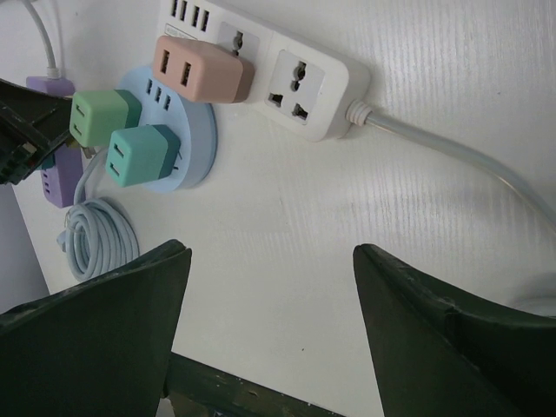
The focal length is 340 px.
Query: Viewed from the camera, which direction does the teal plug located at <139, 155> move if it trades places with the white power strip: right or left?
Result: Right
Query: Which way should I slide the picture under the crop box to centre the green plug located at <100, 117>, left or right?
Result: Right
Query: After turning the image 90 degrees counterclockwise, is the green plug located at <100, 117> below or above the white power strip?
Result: Below
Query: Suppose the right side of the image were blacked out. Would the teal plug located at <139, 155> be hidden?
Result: No
